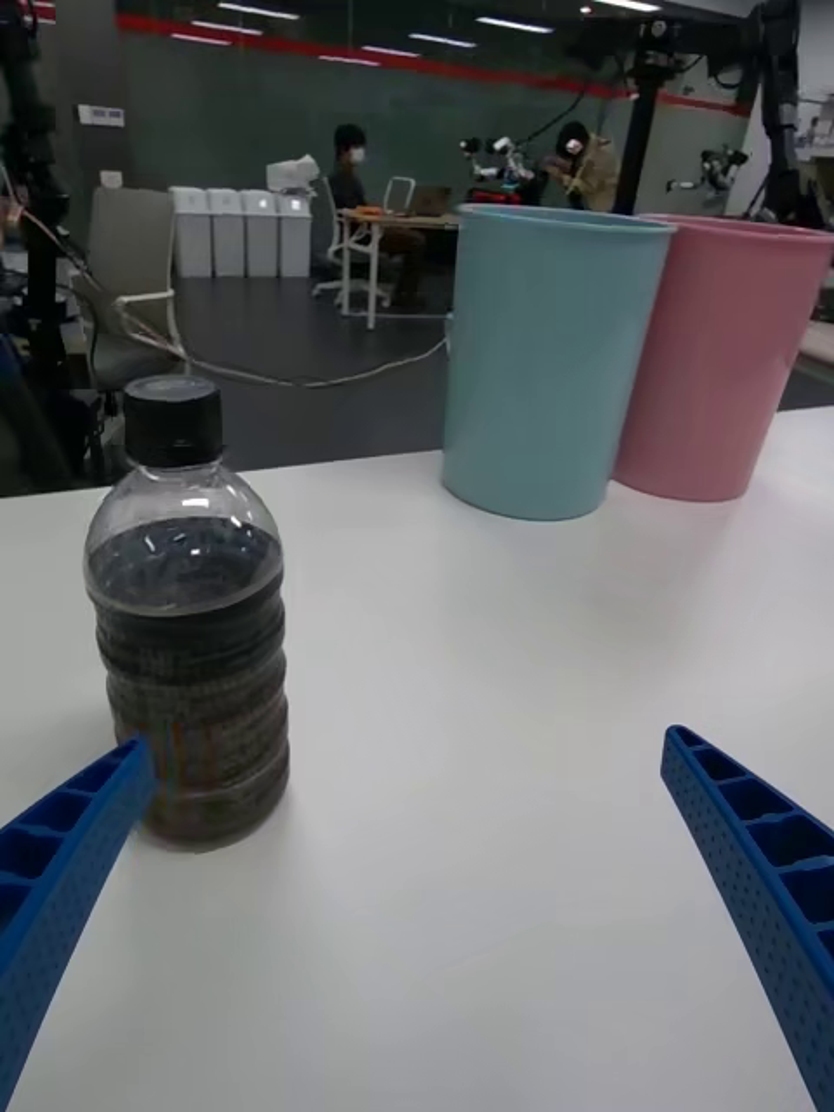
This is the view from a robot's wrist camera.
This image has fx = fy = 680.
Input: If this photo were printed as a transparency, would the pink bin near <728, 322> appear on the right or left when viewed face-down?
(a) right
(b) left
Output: b
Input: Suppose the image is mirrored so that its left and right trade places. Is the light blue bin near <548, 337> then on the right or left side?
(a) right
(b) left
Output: b
